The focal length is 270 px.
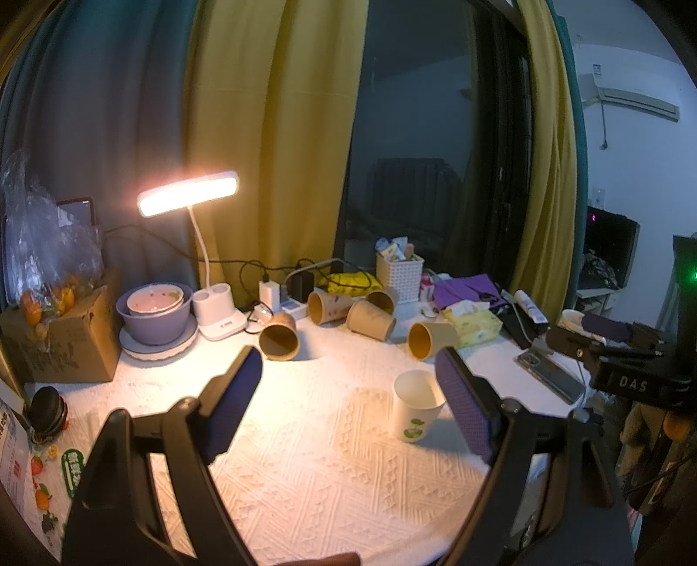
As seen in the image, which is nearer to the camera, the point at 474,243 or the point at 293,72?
the point at 293,72

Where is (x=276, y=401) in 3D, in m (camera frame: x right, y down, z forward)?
(-0.103, 0.175, 0.356)

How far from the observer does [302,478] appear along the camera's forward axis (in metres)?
0.241

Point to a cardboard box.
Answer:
[65, 344]

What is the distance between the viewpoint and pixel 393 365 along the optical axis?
45.5cm

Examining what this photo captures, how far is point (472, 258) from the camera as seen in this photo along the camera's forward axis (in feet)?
3.885

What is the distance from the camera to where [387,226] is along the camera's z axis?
890 mm

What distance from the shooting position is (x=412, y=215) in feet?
3.082

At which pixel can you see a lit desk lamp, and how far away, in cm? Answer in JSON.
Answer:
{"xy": [190, 198], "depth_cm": 32.0}

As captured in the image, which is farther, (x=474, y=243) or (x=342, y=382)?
(x=474, y=243)

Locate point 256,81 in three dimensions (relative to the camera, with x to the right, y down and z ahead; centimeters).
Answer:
(-17.3, -38.8, 38.7)

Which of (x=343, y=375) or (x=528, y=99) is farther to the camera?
(x=528, y=99)

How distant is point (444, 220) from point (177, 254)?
3.231ft

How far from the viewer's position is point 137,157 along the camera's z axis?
0.333 metres

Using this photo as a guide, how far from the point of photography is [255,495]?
20.8 centimetres

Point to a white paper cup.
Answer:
(417,406)

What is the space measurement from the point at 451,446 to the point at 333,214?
20.19 inches

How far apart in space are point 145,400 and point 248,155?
473 millimetres

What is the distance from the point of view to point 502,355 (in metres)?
0.468

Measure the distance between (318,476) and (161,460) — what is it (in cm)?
19.8
